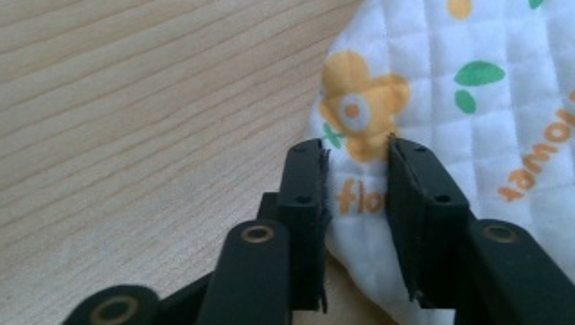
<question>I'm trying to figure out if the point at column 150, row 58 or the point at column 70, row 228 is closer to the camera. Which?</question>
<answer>the point at column 70, row 228</answer>
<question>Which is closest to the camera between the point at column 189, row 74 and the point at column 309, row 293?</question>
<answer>the point at column 309, row 293</answer>
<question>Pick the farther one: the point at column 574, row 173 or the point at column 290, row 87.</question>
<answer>the point at column 290, row 87</answer>
